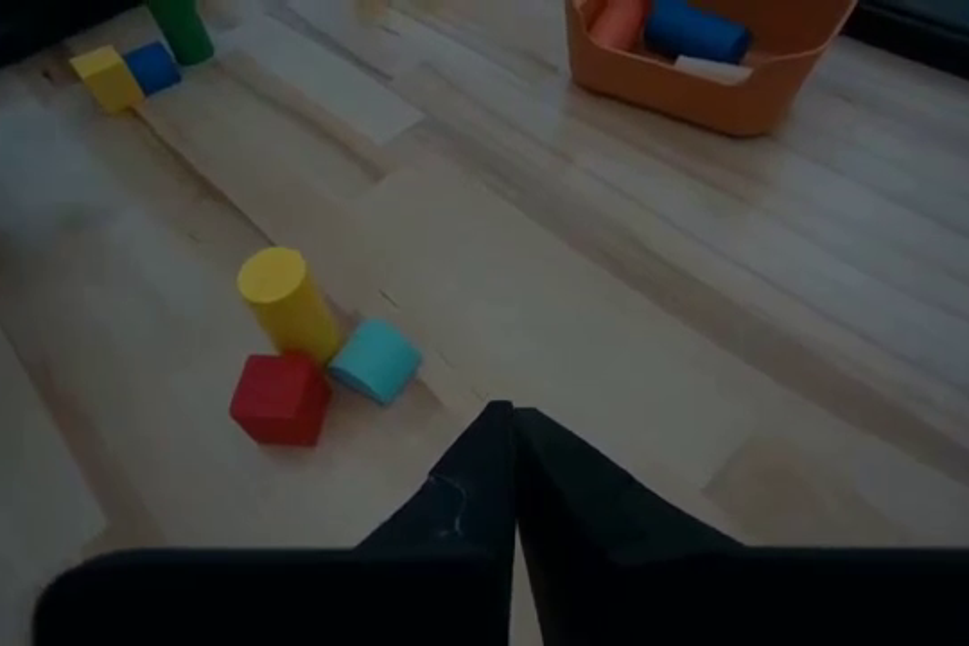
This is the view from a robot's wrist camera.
If the two vertical halves of the frame changed places, would the red block at (280, 402) be found to the left of the centre line?
No
If only the right half of the picture were blacked out, would the red block at (280, 402) be mostly blacked out too?
No
